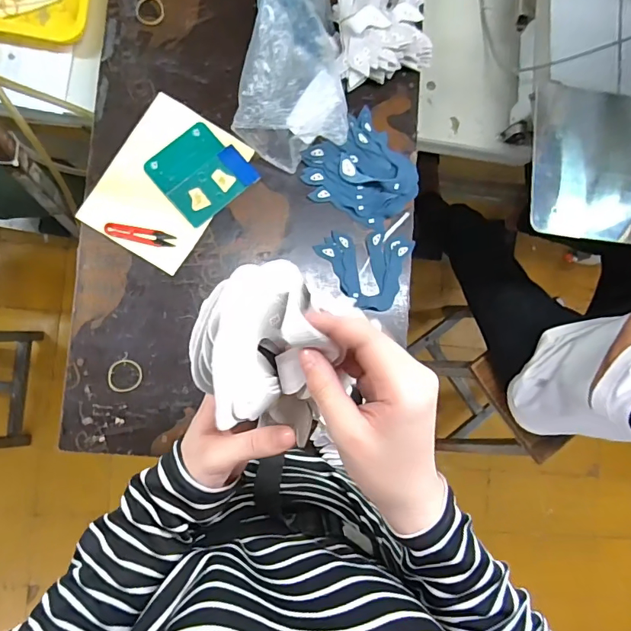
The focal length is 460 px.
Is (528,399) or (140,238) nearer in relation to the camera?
(140,238)

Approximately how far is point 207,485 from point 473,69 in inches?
34.08

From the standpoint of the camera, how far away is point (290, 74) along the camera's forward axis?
2.178 ft

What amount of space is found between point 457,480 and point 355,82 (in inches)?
49.75

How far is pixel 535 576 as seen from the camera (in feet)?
5.418

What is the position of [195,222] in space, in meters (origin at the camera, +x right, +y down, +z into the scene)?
(-0.179, -0.137, 0.673)

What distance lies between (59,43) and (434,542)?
0.850 meters

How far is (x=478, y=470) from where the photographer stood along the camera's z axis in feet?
4.871

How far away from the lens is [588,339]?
848 millimetres

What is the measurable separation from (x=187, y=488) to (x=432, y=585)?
0.180 m

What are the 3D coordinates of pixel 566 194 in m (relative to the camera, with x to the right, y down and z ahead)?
(0.474, -0.227, 0.935)

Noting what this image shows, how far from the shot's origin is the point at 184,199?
0.672 metres

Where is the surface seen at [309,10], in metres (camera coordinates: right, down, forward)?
(-0.012, -0.426, 0.671)

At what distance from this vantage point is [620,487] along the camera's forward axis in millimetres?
1582

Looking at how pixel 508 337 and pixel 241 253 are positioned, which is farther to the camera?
pixel 508 337

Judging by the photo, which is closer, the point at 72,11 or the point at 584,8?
the point at 72,11

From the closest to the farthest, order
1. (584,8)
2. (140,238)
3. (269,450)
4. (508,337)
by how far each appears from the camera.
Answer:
(269,450) → (140,238) → (584,8) → (508,337)

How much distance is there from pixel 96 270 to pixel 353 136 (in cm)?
43.3

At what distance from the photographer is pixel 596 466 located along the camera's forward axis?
160.0 centimetres

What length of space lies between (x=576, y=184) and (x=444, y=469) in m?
0.947

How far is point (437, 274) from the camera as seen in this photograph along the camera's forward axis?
1528mm

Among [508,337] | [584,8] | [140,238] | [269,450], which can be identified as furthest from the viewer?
[508,337]

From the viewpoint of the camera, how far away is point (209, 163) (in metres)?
0.684
